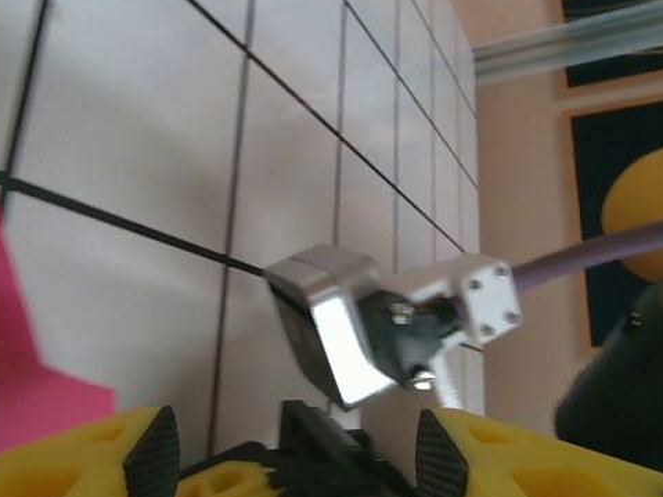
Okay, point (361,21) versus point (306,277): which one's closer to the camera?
point (306,277)

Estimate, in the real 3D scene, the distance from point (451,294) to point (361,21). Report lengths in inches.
approximately 11.5 inches

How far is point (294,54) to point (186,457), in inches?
approximately 8.1 inches

